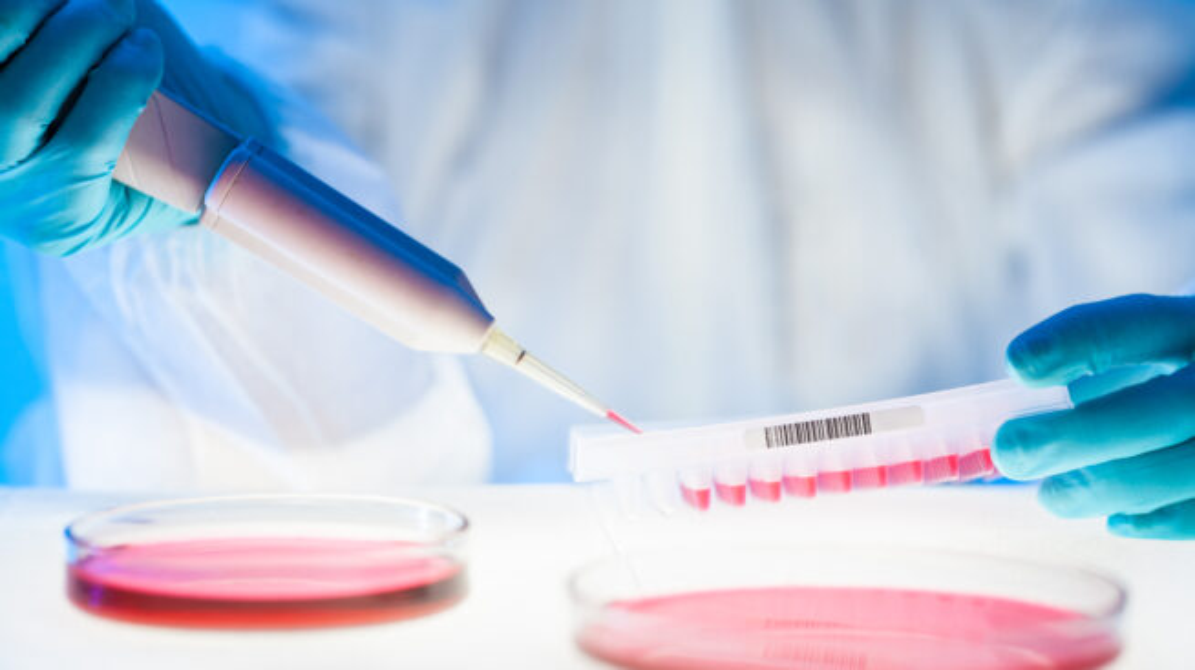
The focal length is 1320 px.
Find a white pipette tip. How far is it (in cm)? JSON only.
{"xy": [547, 375], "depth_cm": 34.8}
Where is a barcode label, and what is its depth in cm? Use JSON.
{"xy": [834, 428], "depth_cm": 33.0}
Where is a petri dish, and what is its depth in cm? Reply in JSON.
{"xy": [267, 561], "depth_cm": 33.7}
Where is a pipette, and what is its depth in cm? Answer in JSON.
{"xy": [322, 238], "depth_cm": 33.6}
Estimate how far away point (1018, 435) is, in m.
0.337
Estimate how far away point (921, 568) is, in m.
0.327
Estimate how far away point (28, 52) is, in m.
0.352
